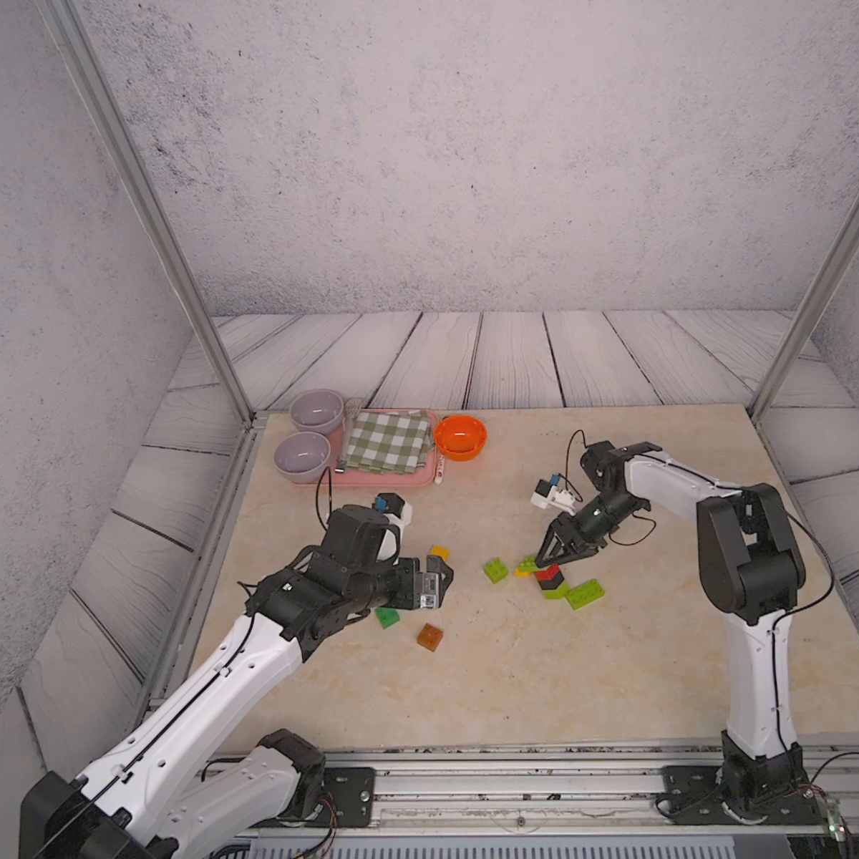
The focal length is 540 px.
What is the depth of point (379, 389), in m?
1.231
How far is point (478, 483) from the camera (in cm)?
111.4
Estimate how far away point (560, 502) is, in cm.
92.2
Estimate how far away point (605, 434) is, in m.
1.198
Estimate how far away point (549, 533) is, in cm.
89.0
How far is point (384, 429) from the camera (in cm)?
118.7
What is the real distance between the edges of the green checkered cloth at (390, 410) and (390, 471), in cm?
14.9
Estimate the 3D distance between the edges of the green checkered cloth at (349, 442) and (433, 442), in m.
0.180
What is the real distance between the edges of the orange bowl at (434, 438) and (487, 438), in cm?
11.4
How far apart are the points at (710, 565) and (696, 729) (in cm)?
36.7
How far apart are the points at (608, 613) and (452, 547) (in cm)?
30.0
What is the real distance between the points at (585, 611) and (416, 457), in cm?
46.0
